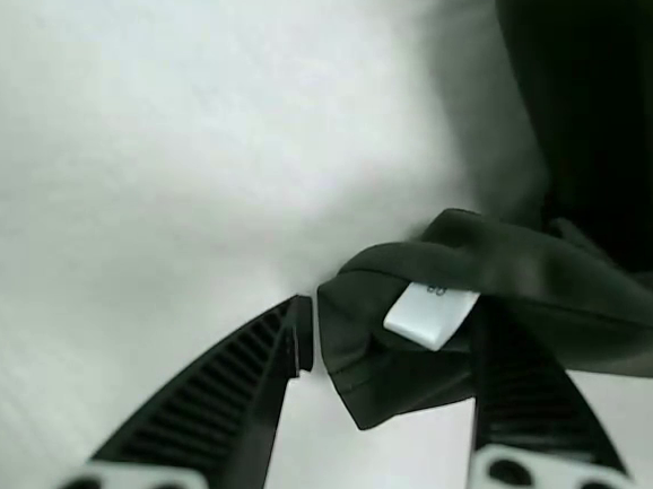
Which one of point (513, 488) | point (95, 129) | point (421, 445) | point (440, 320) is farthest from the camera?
point (421, 445)

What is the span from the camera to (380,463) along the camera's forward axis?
183 mm

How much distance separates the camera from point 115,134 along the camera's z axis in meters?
0.141

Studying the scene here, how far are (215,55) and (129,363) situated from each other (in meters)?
0.102

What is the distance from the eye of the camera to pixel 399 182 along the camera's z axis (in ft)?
0.467

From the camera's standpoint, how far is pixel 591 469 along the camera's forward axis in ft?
0.244

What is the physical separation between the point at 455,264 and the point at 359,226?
1.53 inches

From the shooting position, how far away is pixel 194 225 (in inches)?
5.91

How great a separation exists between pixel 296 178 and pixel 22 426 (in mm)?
133

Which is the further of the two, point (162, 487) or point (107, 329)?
point (107, 329)

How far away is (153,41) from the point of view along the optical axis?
13.1 cm

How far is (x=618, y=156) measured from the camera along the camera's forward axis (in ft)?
0.412

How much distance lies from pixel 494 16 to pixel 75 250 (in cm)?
13.3

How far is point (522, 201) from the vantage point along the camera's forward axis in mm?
143

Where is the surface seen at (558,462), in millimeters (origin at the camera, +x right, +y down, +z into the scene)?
(34, 32, 76)

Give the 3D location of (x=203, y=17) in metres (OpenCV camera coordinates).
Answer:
(-0.031, -0.057, 0.129)

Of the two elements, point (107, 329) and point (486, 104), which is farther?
point (107, 329)

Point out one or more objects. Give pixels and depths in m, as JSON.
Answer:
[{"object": "white label", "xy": [429, 312], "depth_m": 0.116}]
